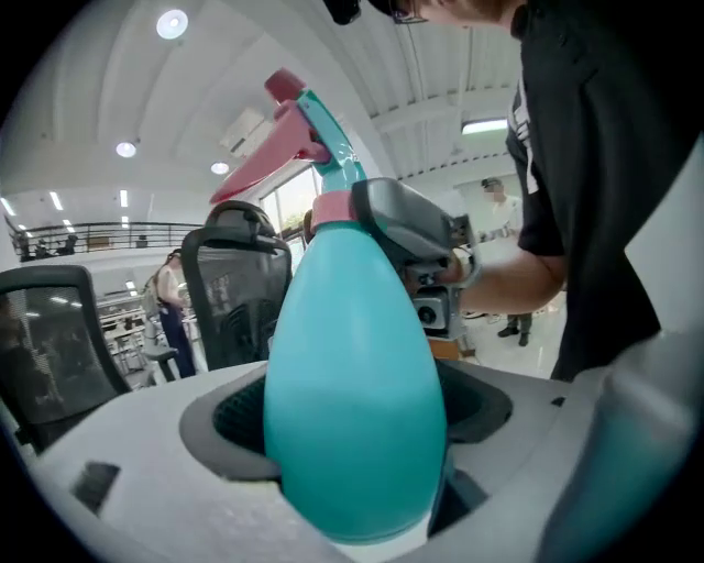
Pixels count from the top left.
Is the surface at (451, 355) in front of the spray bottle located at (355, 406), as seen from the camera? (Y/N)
N
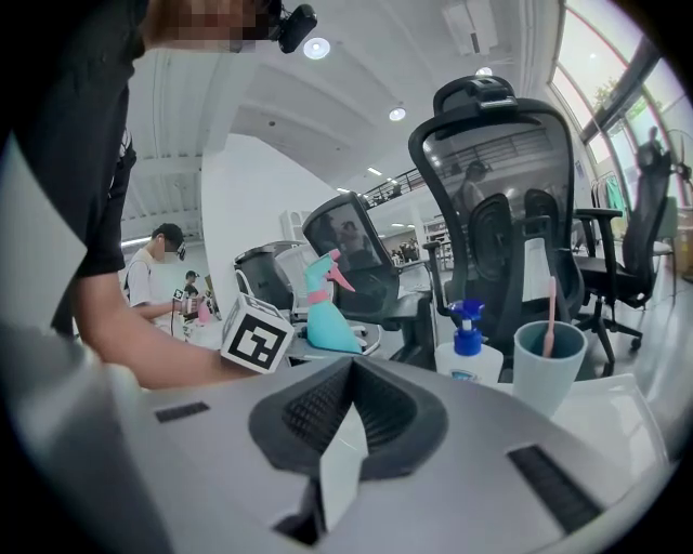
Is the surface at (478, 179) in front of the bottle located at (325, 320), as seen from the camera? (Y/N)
N
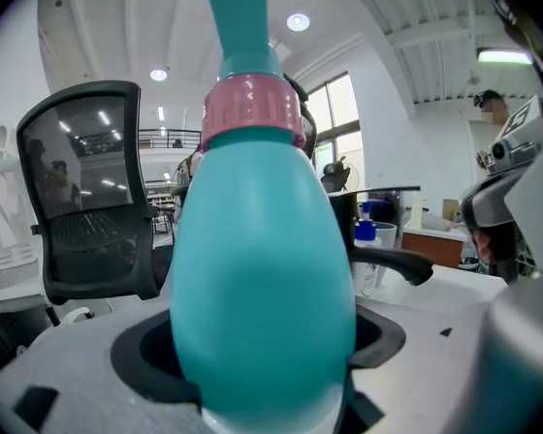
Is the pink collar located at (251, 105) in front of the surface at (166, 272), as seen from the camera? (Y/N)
Y
